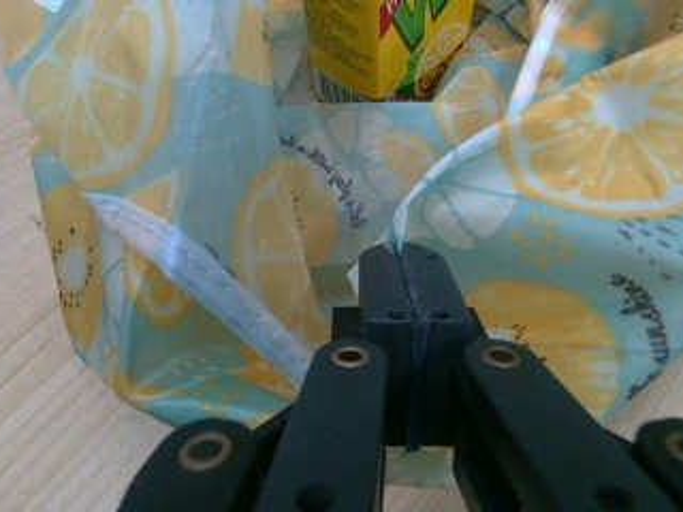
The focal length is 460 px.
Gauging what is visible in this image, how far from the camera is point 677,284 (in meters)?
0.116

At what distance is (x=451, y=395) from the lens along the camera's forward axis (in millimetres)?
81

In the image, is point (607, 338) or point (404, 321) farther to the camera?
point (607, 338)

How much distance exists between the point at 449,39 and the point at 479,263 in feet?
0.388

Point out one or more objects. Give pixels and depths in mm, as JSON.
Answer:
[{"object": "yellow juice carton", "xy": [389, 43], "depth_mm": 170}]

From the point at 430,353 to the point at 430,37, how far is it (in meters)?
0.153

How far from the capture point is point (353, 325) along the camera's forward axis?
0.091 m

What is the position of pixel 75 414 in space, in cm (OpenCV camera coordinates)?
(-9.6, 5.7, 16.7)

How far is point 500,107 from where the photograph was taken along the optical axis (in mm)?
173

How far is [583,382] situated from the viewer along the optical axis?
0.414 ft

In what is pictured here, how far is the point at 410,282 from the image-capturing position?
0.096 m

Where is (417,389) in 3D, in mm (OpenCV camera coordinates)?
(13, 24, 82)

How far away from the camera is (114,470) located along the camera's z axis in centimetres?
15.8

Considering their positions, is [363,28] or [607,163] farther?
[363,28]

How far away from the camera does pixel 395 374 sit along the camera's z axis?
0.081 meters

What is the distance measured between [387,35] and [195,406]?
0.140 m

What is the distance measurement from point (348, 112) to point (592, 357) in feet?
0.375

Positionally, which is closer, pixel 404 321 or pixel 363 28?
pixel 404 321
